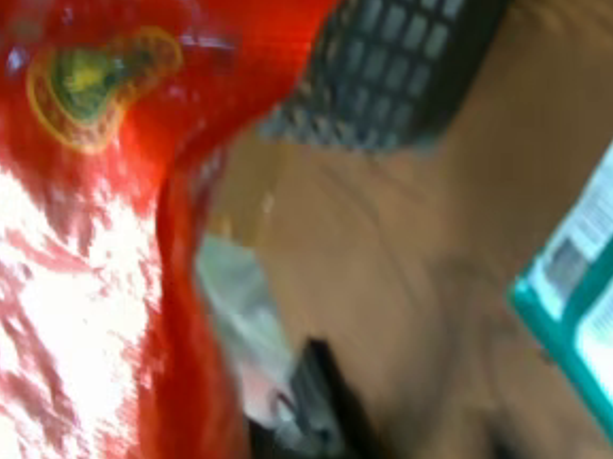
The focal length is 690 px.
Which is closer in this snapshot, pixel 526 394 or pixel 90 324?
pixel 90 324

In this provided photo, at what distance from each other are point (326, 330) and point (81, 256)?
654 mm

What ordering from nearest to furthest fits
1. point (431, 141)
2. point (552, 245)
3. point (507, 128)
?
point (552, 245) → point (507, 128) → point (431, 141)

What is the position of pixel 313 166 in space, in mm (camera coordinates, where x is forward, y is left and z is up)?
(927, -13, 84)

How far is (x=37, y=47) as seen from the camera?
0.13 m

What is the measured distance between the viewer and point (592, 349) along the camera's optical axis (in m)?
0.38

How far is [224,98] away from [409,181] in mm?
568

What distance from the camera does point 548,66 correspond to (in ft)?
1.67

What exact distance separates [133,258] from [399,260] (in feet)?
1.80

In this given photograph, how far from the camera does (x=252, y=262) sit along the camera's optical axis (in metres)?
1.13

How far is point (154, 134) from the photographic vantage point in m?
0.12

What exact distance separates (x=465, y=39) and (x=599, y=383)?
1.063 ft

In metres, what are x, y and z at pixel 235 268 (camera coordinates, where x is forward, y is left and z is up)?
(1.134, 0.111, -0.063)

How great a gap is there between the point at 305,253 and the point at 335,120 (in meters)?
0.33

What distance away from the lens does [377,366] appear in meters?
0.64

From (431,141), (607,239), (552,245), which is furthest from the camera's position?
(431,141)

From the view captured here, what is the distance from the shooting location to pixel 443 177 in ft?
2.01

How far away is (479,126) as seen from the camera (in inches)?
22.67

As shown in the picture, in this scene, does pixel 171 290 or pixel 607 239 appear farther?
pixel 607 239

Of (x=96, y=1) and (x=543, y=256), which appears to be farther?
(x=543, y=256)

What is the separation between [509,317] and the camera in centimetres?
48.2

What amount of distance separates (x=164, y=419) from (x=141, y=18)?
7.0 centimetres

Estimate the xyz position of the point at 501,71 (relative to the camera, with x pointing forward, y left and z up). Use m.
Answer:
(0.565, -0.164, 0.133)
